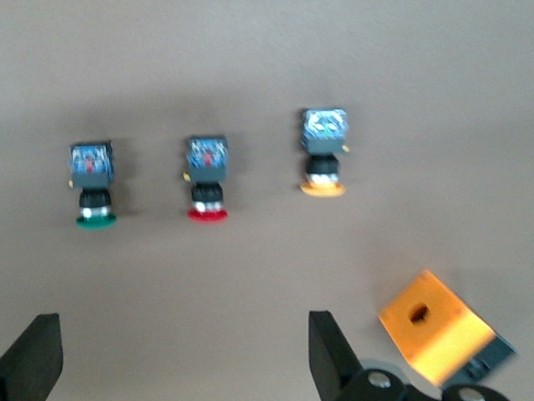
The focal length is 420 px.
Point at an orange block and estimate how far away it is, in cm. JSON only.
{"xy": [436, 325], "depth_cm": 37.3}
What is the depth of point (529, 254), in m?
0.423
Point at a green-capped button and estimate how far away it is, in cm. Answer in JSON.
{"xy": [93, 189], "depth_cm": 39.1}
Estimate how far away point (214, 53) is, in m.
0.378
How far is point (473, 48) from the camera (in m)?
0.375
